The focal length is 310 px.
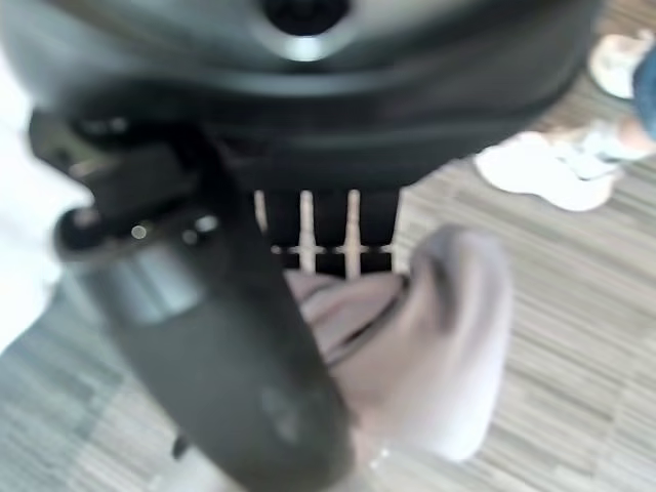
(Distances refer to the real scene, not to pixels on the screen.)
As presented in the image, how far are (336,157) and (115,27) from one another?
4.1 cm

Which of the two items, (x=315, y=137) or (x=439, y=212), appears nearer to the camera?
(x=315, y=137)

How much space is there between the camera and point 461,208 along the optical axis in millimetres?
640

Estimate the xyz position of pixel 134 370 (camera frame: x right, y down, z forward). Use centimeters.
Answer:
(-3.7, 2.2, 6.0)

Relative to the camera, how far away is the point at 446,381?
0.09 metres

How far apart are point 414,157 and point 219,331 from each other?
0.05m

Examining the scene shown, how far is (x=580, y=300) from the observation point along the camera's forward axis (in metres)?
0.58

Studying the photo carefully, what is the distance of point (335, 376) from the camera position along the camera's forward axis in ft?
0.27

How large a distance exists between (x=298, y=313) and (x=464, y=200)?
658mm

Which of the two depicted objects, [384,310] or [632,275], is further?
[632,275]

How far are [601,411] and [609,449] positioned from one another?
0.201 feet

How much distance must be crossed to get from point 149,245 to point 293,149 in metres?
0.03

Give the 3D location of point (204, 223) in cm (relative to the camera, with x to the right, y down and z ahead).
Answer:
(-2.3, -0.6, 5.7)

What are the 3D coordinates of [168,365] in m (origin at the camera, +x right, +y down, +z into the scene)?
(-0.031, 0.021, 0.061)

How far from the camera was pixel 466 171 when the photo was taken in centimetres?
66.0

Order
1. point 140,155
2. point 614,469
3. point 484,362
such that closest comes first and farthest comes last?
point 140,155 → point 484,362 → point 614,469

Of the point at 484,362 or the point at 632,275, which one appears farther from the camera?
the point at 632,275

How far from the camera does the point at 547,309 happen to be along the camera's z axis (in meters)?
0.58

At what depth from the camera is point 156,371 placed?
60 millimetres

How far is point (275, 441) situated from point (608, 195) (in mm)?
810

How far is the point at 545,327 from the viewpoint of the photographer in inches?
22.51

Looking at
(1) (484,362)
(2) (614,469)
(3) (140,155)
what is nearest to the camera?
(3) (140,155)

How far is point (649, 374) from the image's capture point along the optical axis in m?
0.54
